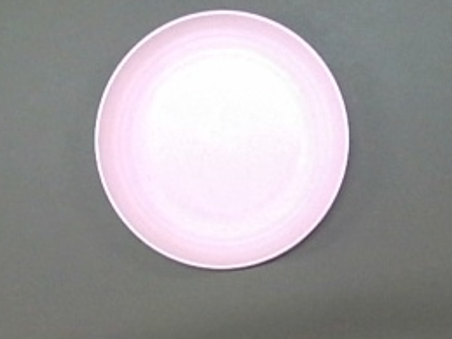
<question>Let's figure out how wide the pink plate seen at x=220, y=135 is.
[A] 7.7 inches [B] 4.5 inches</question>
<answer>[A] 7.7 inches</answer>
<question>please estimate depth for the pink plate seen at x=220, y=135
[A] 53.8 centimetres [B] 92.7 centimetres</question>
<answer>[A] 53.8 centimetres</answer>
